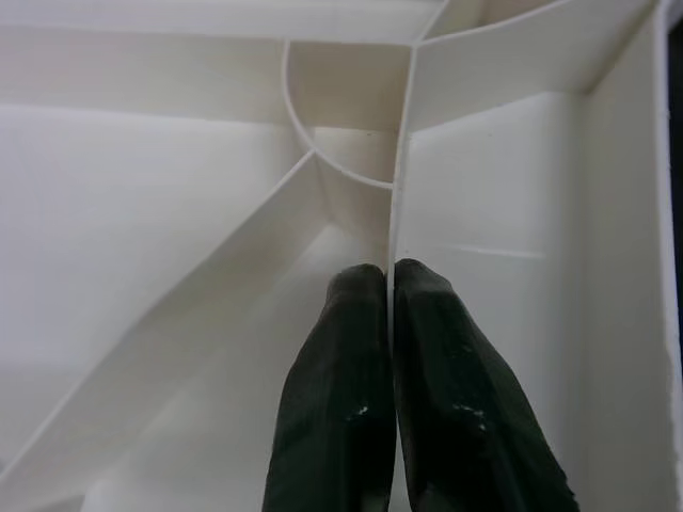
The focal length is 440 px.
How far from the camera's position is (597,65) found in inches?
4.96

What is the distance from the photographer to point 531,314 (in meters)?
0.119

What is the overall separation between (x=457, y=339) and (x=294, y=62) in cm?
9.1

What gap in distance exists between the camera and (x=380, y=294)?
7.8 centimetres

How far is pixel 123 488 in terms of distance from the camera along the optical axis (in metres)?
0.116

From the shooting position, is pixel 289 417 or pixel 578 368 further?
pixel 578 368

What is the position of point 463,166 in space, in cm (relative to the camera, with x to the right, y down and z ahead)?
(3.7, -2.8, 13.5)

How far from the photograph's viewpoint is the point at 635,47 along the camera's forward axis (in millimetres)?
114

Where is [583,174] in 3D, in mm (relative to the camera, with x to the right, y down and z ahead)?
(74, -25, 132)

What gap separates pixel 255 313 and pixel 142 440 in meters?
0.047

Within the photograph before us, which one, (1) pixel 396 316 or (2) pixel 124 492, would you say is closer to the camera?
(1) pixel 396 316

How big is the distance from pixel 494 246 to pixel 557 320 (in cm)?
2.7

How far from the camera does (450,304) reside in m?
0.072

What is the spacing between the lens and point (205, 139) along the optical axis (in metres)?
0.155

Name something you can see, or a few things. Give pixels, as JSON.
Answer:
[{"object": "thin rib", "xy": [398, 192]}]

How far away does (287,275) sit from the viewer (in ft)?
0.424

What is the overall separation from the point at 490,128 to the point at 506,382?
0.100 meters
